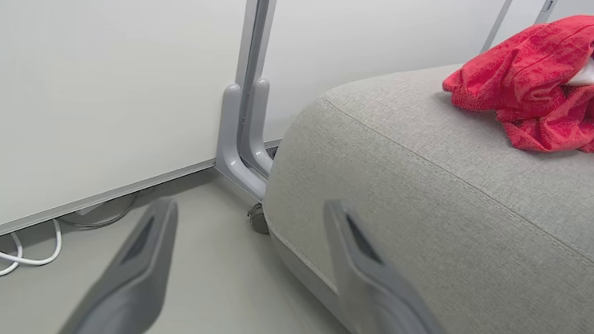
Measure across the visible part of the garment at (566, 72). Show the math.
Physical size ≈ 13.4 cm
Edges: (555, 151), (574, 16)
Size in the image = √((574 - 555)² + (151 - 16)²) = 136 px
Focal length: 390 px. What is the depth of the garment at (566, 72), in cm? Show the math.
Depth = focal length × physical size / size in the image = 390 × 13.4 / 136 = 38.4 cm
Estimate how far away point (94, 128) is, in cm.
59.3
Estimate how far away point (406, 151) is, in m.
0.43
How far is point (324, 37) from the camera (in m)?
0.83
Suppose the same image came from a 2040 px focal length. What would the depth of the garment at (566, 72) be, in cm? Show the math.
Depth = focal length × physical size / size in the image = 2040 × 13.4 / 136 = 201.0 cm
